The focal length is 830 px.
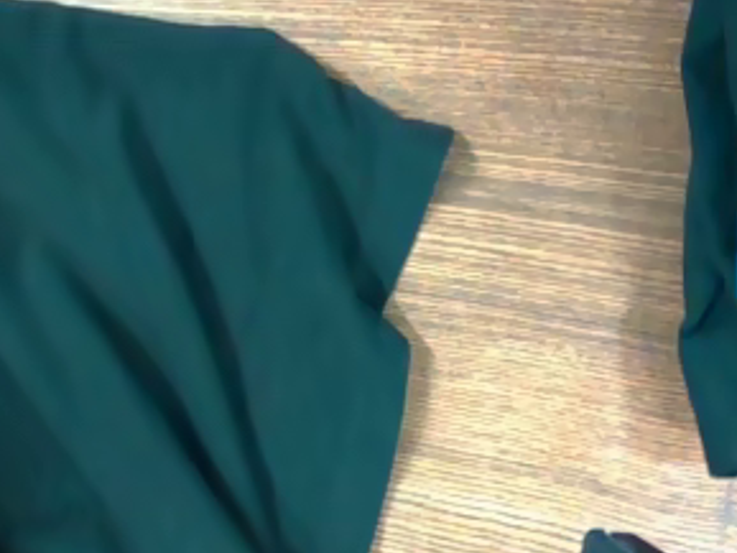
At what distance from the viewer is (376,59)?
0.35 m

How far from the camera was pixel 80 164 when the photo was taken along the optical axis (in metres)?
0.35

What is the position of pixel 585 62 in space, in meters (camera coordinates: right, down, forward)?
(0.086, -0.087, 0.345)

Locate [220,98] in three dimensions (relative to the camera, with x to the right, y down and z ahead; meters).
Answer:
(-0.065, -0.078, 0.355)

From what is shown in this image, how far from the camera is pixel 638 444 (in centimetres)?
31.7

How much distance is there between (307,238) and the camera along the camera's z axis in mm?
340

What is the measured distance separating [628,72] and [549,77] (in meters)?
0.03

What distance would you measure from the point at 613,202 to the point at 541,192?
0.088 feet

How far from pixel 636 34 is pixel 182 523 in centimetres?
26.6

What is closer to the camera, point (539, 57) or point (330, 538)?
point (330, 538)

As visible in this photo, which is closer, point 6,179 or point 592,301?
point 592,301

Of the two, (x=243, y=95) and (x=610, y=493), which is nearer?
(x=610, y=493)

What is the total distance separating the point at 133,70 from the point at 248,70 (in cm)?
5.4

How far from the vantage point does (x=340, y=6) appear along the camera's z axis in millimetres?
361

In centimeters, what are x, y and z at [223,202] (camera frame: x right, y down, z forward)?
(-6.2, -3.2, 34.7)

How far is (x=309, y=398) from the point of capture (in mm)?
328

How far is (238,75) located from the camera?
13.99 inches

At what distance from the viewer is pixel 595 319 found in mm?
326

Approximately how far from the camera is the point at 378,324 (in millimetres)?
330

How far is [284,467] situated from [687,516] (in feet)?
0.48

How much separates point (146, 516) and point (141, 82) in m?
0.19
